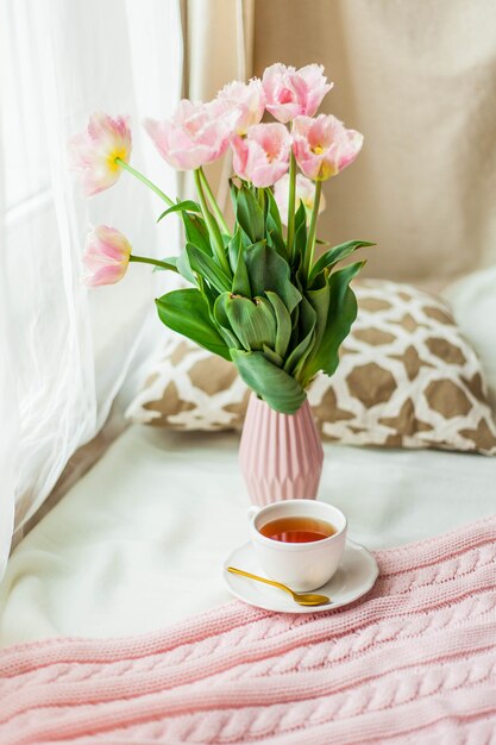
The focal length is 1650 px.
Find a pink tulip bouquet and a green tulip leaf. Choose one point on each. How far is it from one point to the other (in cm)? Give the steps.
Pink tulip bouquet: pixel (253, 255), depth ≈ 165.8 cm
Green tulip leaf: pixel (333, 324), depth ≈ 174.8 cm
Gap across the image ≈ 10.8 cm
Depth gap = 174.8 − 165.8 = 9.0 cm
Distance = √(gap across the image² + depth gap²) = √(10.8² + 9.0²) = 14.1 cm
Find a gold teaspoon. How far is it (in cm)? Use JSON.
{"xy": [295, 595], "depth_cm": 166.1}
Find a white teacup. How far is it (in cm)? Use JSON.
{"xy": [299, 555], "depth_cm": 164.0}
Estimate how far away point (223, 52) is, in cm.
236.4
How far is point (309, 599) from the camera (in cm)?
166.0
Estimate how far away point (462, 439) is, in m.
2.060
